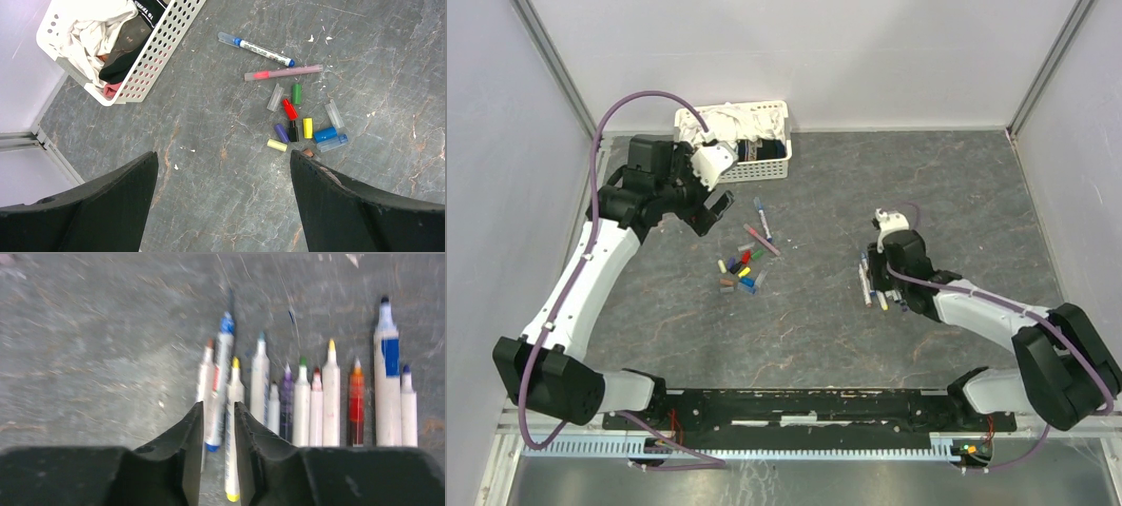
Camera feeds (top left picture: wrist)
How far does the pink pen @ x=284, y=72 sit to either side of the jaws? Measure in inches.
Right by 3.6 in

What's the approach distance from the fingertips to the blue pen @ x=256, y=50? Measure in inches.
Around 9.5 in

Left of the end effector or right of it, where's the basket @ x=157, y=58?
Left

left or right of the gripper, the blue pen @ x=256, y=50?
Right

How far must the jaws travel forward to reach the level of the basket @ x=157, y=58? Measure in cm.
Around 25.2 cm

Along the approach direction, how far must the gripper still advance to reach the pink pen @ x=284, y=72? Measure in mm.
Around 205 mm

